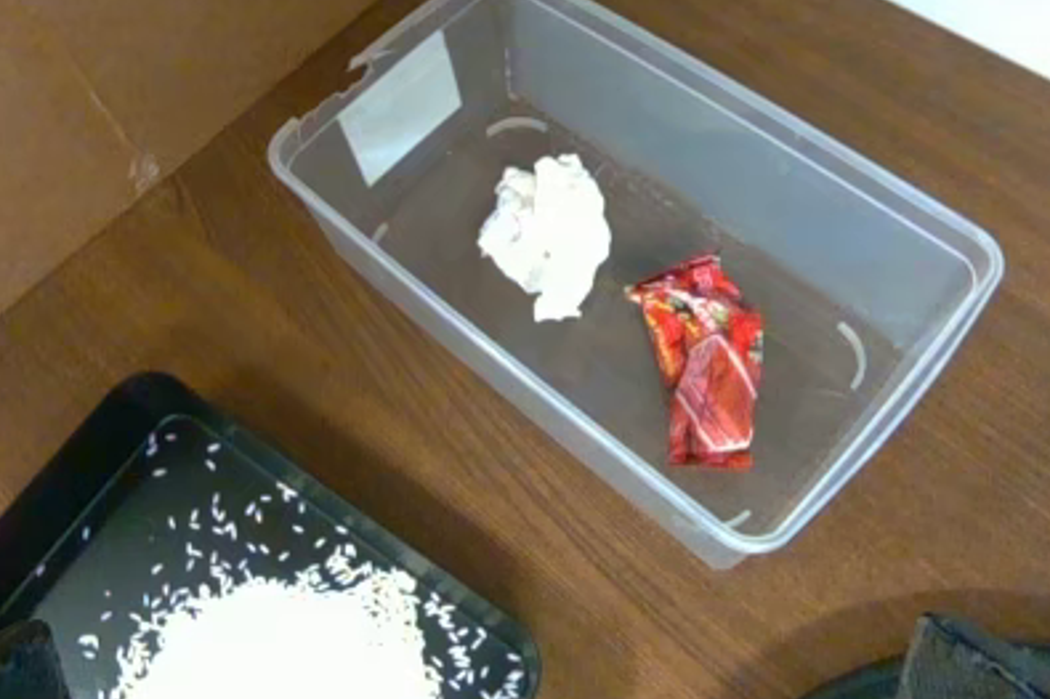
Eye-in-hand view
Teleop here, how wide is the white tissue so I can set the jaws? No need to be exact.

Around 7 centimeters

